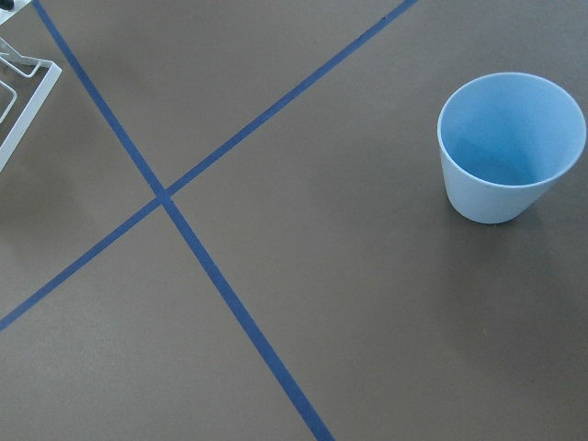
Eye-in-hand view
### what is distance of pixel [323, 111] to the camera
Report lengths in centimetres. Number only.
37.8

### Is pixel [35, 257] at a shallower depth than pixel [153, 332]? Reply YES or NO.
NO.

### Tell me which of pixel [134, 157] and pixel [410, 141] is more distant from the lens.
pixel [134, 157]

### So how far away from us is pixel [79, 306] in this picture? Report lengths in centimetres. Number only.
36.9

### Using depth, how far is pixel [153, 332] from pixel [410, 141]? Report lengths in centimetres. Number only.
25.7

### i need the depth for pixel [171, 407]
Report lengths in centimetres. Number only.
31.6

### I want to know how far pixel [79, 306] is from pixel [35, 257]. Report lengths in centimetres. Number only.
7.7

